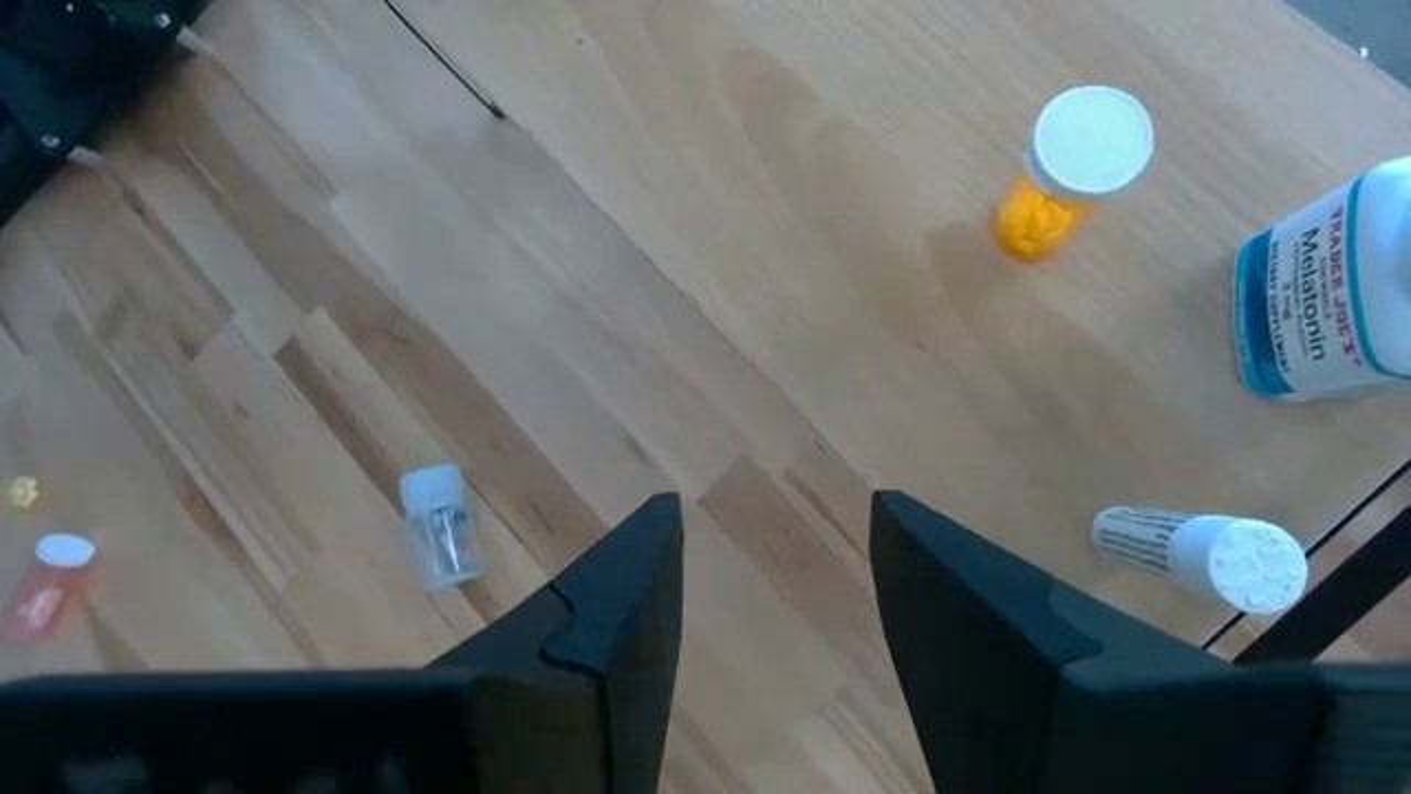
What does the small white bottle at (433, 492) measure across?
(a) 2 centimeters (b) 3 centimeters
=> (b)
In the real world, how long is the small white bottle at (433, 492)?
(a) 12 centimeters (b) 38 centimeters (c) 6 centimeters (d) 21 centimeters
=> (c)
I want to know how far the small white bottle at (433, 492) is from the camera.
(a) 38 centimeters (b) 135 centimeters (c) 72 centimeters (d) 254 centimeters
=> (a)
